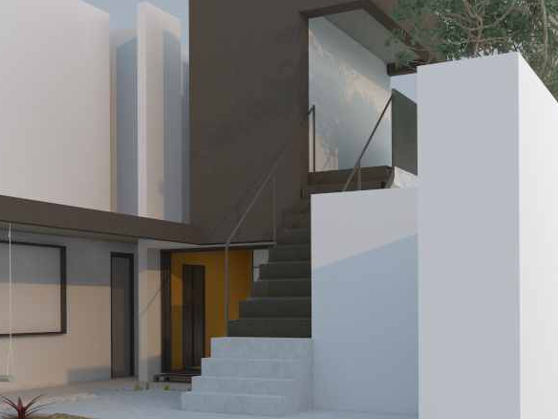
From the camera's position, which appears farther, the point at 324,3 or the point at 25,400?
the point at 324,3

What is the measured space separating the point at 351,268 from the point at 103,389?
4.53m

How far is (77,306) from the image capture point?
41.1 feet

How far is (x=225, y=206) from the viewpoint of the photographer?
11.9 metres

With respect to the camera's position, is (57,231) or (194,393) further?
(57,231)

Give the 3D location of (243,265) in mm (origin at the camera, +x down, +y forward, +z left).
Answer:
(1028, 15483, 658)

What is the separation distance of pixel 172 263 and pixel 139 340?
4.56 feet

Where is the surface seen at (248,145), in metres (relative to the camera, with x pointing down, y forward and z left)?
(-0.87, 11.84, 0.42)

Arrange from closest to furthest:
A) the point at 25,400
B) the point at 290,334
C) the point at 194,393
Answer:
the point at 194,393, the point at 290,334, the point at 25,400

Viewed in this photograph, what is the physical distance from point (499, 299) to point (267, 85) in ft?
26.8

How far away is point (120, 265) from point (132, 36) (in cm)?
382

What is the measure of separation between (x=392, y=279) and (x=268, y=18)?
4915mm

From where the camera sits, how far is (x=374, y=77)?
14197 mm

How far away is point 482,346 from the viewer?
13.1 ft

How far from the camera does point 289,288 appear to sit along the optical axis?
383 inches

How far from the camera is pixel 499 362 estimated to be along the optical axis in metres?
3.96

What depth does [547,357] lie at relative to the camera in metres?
4.59

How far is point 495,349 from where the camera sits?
3978 millimetres

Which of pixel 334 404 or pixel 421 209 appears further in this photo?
pixel 334 404

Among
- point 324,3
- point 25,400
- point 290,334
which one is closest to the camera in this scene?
point 290,334

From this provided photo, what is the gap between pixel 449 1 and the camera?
9.45 m

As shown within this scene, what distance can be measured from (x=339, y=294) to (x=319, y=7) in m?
4.53

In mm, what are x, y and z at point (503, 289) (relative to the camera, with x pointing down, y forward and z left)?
(377, 3994, -1053)
